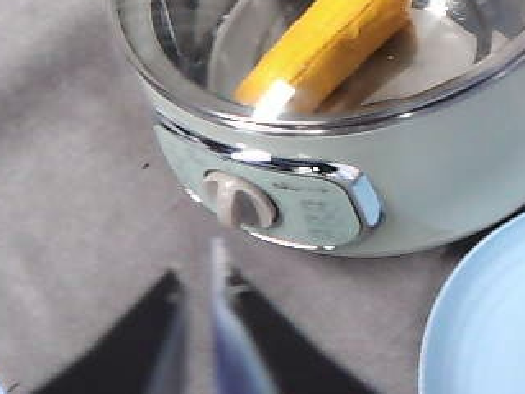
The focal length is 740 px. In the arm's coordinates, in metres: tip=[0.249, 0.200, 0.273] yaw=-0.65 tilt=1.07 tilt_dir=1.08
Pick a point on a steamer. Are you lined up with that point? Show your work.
Steamer: pixel (388, 45)
Going straight down, the gripper lands: below the picture
Gap right in the picture ≈ 0.055 m
Gap up in the picture ≈ 0.239 m
Picture right, in the arm's axes = (cos(yaw), sin(yaw)) = (cos(-0.65), sin(-0.65)) = (0.796, -0.605)
Picture up, in the arm's axes = (-sin(yaw), cos(yaw)) = (0.605, 0.796)
Move = gap right · picture right + gap up · picture up = 0.055 · (0.796, -0.605) + 0.239 · (0.605, 0.796) = (0.188, 0.157) m
New position = tip + move = (0.249, 0.200) + (0.188, 0.157) = (0.437, 0.357) m
Length of the move = √(0.188² + 0.157²) = 0.245 m
Lined up (within 0.02 m)? 0.245 ≥ 0.02, so no
